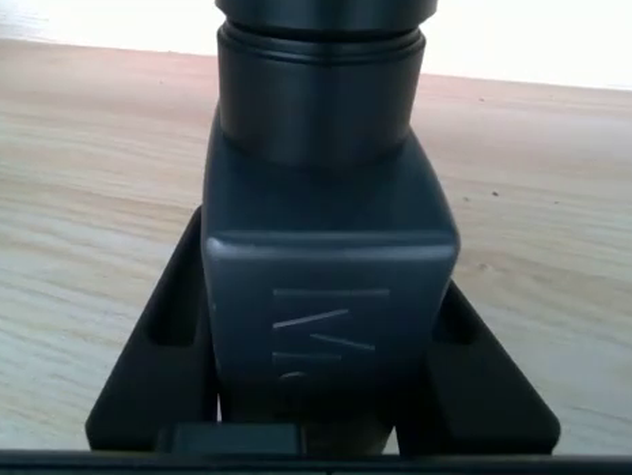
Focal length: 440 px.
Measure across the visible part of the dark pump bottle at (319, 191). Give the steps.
Real size ≈ 3.6 cm
Opposite edges: (204, 191), (442, 191)
Size in pixels = 442 - 204 = 238 px
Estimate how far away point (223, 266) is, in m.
0.061
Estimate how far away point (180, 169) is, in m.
0.238
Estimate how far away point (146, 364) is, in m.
0.075
